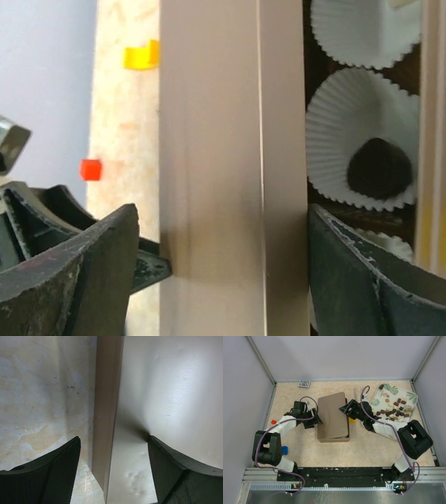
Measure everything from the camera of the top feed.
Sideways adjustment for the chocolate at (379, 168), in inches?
Right: 3.2 in
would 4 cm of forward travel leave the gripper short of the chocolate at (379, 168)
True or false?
True
